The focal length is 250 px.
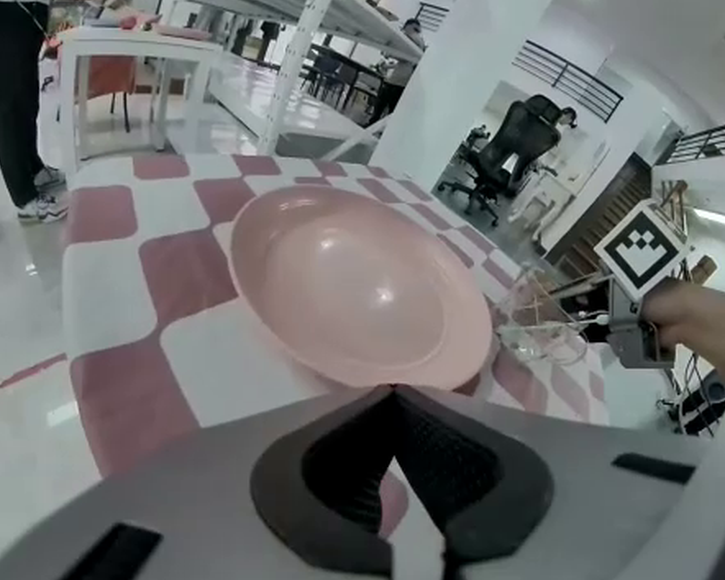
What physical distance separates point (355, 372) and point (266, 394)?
5.5cm

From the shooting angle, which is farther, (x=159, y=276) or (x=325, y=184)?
(x=325, y=184)

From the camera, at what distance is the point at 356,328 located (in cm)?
20.3

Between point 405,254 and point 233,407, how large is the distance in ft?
0.790

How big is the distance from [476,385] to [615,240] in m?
0.192

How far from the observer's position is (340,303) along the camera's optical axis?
0.704 ft

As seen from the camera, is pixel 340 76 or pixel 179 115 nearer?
pixel 179 115

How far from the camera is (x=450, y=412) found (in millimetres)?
82

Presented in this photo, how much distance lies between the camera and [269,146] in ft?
2.018

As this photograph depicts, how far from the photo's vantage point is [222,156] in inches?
11.49

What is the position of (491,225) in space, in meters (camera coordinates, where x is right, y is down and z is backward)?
(1.208, -0.603, -2.089)

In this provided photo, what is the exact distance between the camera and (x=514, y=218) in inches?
104.00

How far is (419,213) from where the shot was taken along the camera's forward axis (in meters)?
0.441

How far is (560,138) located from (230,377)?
7.843ft

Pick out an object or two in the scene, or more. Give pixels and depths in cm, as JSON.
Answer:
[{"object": "pink plate", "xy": [353, 284], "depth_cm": 23.7}]

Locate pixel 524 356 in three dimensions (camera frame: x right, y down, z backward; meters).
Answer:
(0.191, 0.084, -0.259)

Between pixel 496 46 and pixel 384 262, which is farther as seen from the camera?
pixel 496 46

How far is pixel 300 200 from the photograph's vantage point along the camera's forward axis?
252mm
